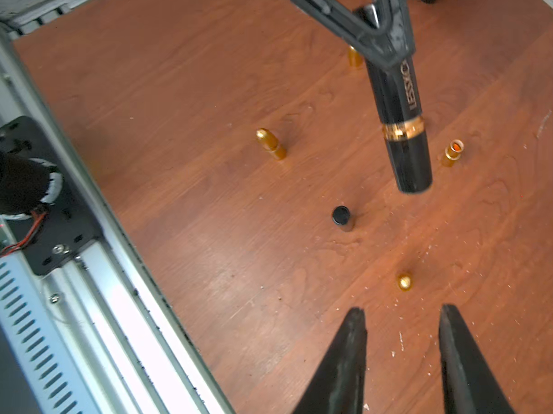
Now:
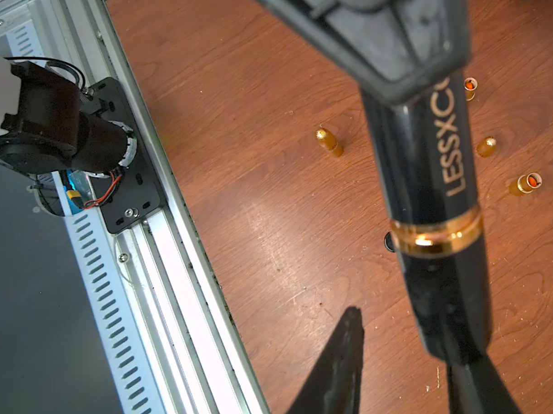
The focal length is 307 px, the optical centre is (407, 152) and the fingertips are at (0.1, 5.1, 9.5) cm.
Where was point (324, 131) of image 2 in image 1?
[266, 131]
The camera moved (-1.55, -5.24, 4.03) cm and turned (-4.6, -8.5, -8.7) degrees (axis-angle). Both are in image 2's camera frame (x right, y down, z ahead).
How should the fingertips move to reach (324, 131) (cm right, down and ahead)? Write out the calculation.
In image 1: (266, 131)
Lens distortion: small
Without the rotation = (266, 131) rotated by (4.6, 8.5, 8.7) degrees = (323, 91)
Disparity in y = 91 - 131 = -40 px
Pixels from centre = 91 - 152 = -61 px
Depth = (focal length * move down - pixels from centre * move ahead) / disparity = (307 * (-5.24) - (-61) * 4.03) / (-40) = (-1608.68 - (-245.83)) / (-40) = -1362.85 / (-40) = 34.1 cm
Right of the camera ~ -9.1 cm
Down from the camera ~ -2.2 cm
Offset = (right, down, depth) - fingertips = (-9.1, -2.2, 34.1) - (0.1, 5.1, 9.5) = (-9.2, -7.3, 24.6) cm
Would closing now pinch that exact spot? no
